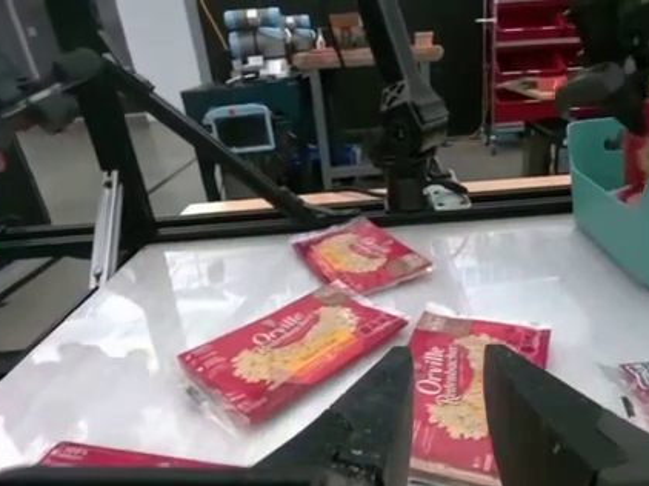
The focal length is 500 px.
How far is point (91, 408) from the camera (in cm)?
36.3
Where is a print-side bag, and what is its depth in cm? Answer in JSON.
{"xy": [263, 363], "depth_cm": 38.0}
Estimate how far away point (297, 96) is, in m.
2.510
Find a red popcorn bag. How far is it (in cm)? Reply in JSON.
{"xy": [451, 337], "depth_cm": 39.5}
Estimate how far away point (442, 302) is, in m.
0.473
